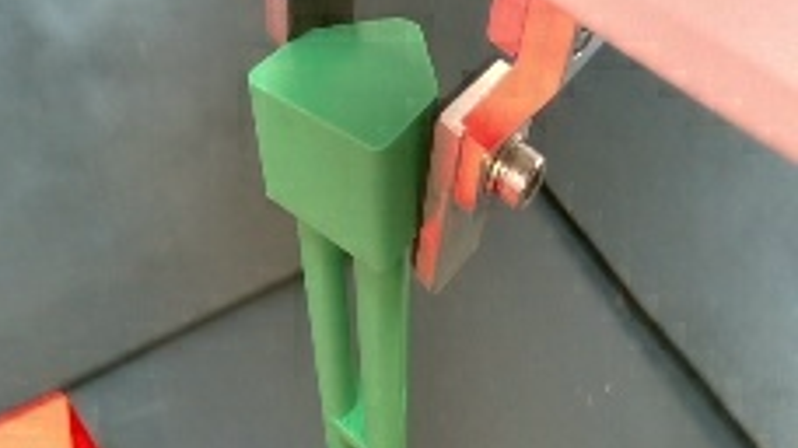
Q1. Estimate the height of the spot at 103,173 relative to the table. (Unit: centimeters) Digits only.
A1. 6

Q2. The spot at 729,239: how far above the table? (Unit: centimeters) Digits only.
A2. 4

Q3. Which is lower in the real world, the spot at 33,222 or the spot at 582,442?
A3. spot at 582,442

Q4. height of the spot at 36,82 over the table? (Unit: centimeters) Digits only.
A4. 10

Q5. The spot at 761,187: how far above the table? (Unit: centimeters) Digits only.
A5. 6

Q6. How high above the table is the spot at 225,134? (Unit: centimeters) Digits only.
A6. 6

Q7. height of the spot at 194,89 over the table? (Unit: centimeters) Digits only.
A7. 8

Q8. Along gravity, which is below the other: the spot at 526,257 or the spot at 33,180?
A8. spot at 526,257

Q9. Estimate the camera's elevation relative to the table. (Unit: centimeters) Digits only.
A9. 26

